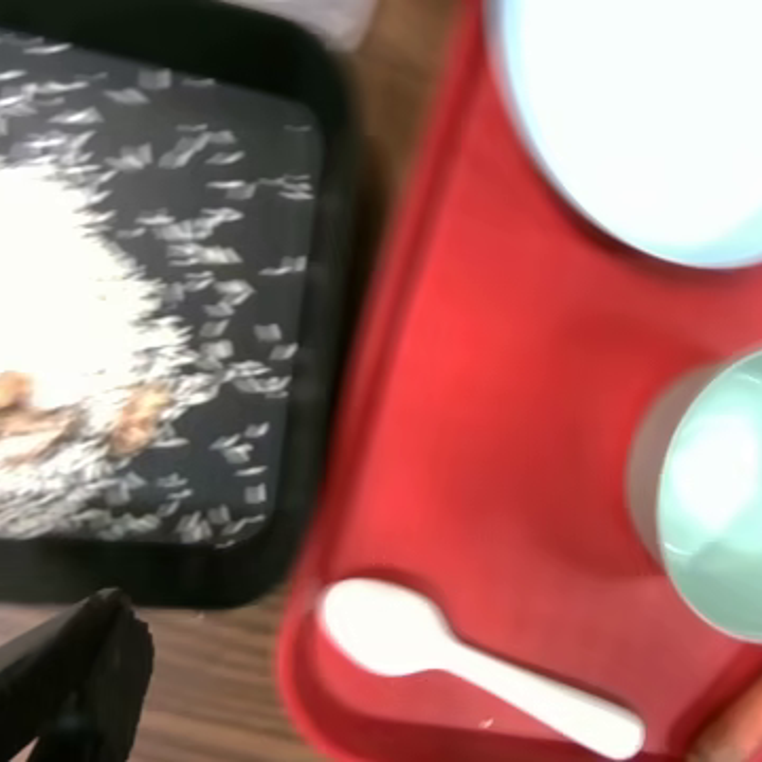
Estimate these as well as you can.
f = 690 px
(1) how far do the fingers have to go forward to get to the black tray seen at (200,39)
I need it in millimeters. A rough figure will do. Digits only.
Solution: 175
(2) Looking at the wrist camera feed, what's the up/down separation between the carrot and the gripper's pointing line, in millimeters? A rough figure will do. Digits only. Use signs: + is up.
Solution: -199
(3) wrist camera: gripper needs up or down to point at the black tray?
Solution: up
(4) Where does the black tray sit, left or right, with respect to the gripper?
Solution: left
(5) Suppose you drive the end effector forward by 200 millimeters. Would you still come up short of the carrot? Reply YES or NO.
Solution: NO
